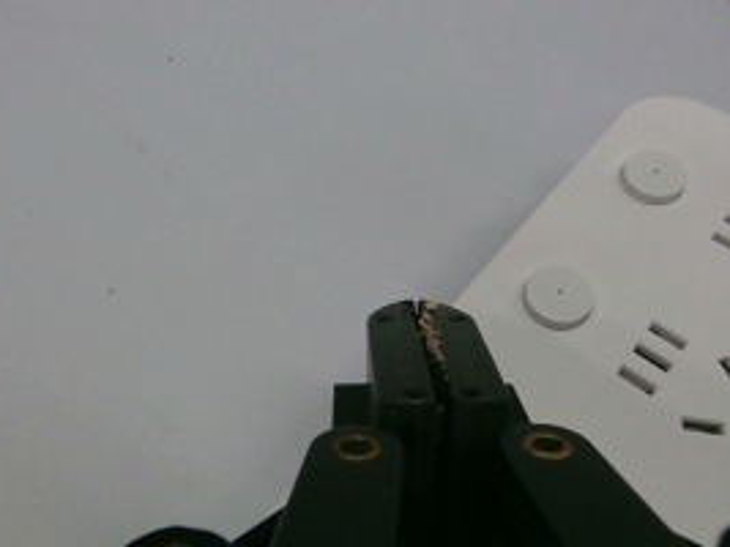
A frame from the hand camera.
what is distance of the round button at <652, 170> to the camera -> 14 centimeters
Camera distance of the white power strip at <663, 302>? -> 13 centimeters
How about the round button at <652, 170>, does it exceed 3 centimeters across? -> nope
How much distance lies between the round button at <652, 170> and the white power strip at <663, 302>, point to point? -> 4 centimeters
